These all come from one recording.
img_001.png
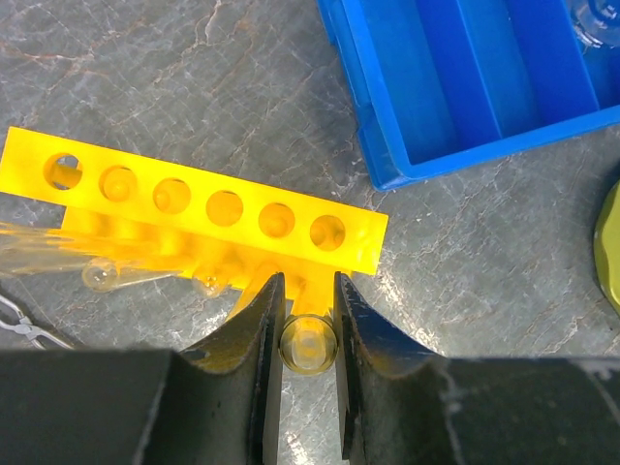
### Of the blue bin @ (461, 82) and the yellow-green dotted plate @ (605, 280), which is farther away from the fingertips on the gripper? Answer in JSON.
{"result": "yellow-green dotted plate"}

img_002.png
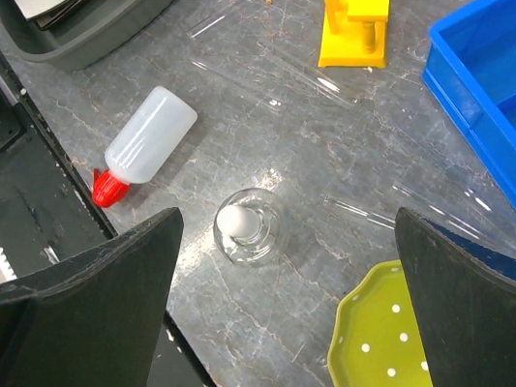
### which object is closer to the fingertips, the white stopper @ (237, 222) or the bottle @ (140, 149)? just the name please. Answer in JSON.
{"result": "white stopper"}

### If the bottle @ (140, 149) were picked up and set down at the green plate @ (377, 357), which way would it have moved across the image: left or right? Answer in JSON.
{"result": "right"}

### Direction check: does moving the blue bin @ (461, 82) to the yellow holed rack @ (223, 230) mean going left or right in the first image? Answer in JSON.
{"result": "left"}

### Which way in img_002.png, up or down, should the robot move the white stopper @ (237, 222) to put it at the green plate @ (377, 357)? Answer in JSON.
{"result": "down"}

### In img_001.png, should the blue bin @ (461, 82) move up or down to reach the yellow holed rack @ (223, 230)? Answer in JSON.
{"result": "down"}

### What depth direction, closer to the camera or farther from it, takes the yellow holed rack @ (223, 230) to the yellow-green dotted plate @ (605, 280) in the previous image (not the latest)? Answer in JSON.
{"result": "farther"}

